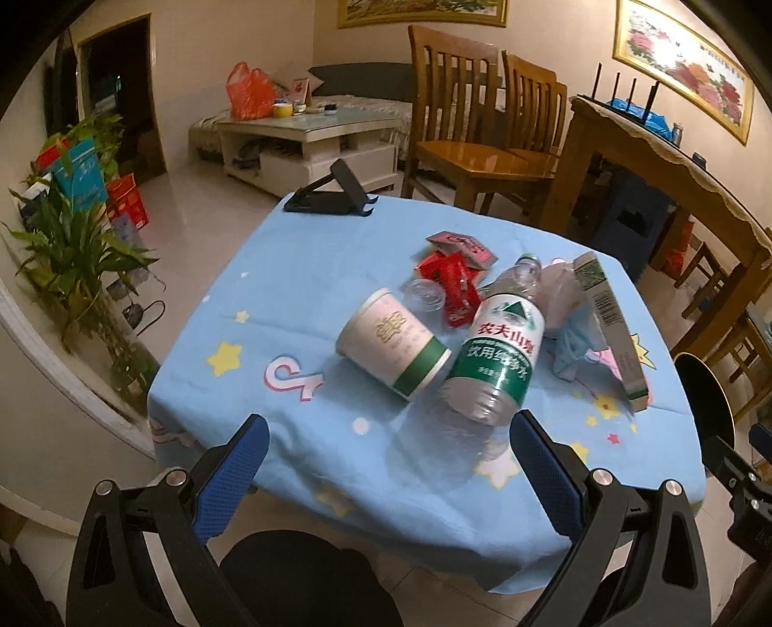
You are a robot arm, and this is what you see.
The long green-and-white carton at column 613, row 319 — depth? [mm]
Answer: 208 mm
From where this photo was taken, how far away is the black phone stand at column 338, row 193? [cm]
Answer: 44.8 cm
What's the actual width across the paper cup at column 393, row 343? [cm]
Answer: 7.2 cm
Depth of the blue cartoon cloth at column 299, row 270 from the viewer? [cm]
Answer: 34.3 cm
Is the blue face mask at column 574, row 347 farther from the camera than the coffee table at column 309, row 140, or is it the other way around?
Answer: the coffee table
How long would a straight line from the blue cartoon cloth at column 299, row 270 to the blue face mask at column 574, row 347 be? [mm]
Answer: 314 mm
